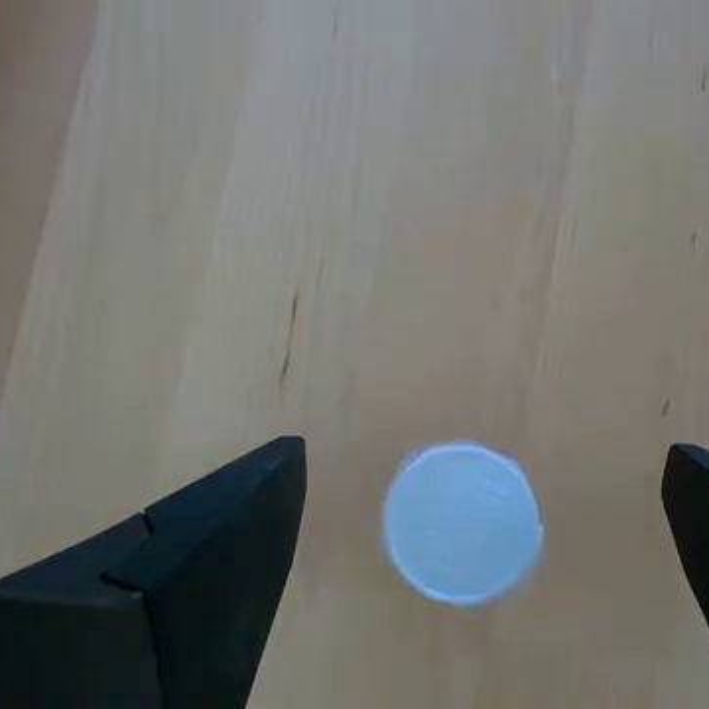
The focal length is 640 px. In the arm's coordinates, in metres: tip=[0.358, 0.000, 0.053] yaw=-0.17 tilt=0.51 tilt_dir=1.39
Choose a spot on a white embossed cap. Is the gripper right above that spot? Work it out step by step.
White embossed cap: at (459, 505)
Going straight down, the gripper lands at: (488, 471)
Error right in the picture ~ -0.005 m
Error up in the picture ~ -0.006 m
Picture right, in the arm's axes = (cos(yaw), sin(yaw)) = (cos(-0.17), sin(-0.17)) = (0.986, -0.169)
Picture up, in the arm's axes = (-sin(yaw), cos(yaw)) = (0.169, 0.986)
Move = error right * picture right + error up * picture up = -0.005 * (0.986, -0.169) + (-0.006) * (0.169, 0.986) = (-0.006, -0.005) m
Target = tip + move = (0.358, 0.000) + (-0.006, -0.005) = (0.352, -0.005) m
Distance to move = sqrt((-0.006)**2 + (-0.005)**2) = 0.008 m
Lined up (within 0.02 m)? 0.008 < 0.02, so yes
